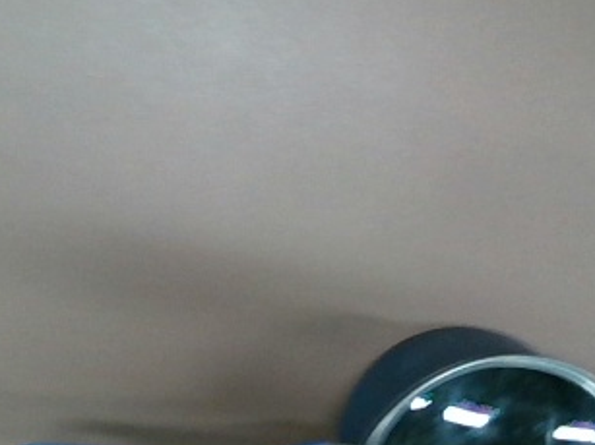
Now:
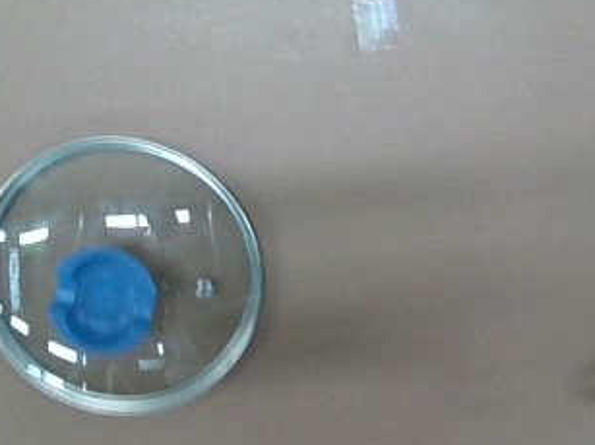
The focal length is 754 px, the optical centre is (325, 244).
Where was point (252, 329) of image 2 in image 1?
out of view
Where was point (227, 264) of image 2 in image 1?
out of view
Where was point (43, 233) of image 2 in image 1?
out of view
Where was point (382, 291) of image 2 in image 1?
out of view
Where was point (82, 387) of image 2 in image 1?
out of view
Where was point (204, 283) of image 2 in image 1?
out of view
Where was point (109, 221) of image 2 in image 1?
out of view
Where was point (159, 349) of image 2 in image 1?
out of view
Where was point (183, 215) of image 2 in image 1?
out of view
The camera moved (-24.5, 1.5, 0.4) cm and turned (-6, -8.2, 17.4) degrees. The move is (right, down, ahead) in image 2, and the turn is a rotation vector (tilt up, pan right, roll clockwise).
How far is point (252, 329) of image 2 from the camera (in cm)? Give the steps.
In image 1: out of view, so can't triangulate
Estimated depth ≈ 46.6 cm
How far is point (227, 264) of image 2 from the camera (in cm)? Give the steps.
In image 1: out of view, so can't triangulate
Estimated depth ≈ 46.1 cm
